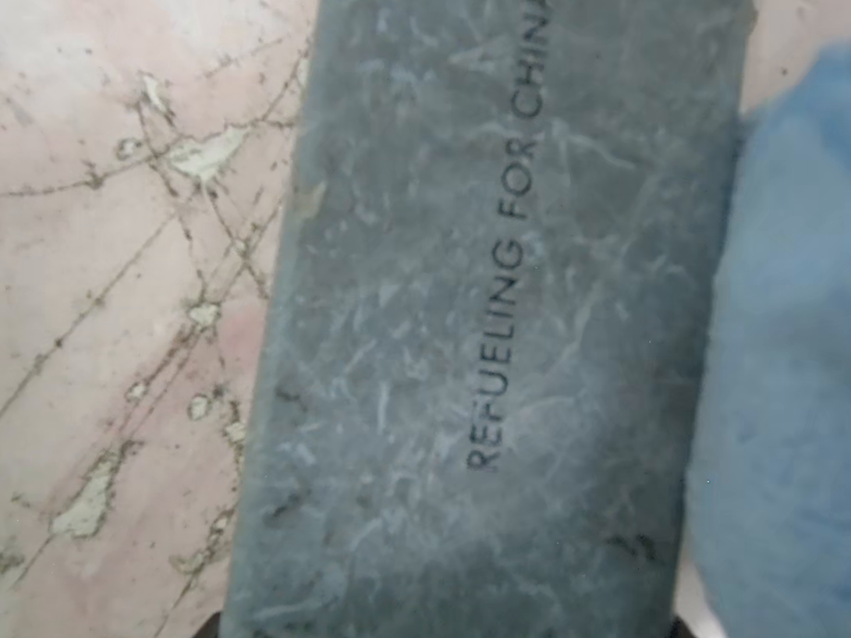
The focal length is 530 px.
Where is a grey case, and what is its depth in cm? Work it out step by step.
Pixel: (409, 339)
Edges: (271, 302), (702, 361)
Apparent span = sqrt((702 - 271)^2 + (361 - 302)^2) = 435 px
Physical span ≈ 6.3 cm
Distance from the camera = focal length * physical span / apparent span = 530 * 6.3 / 435 = 7.7 cm
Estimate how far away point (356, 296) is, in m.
0.073
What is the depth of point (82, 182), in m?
0.104
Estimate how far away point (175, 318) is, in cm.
10.4
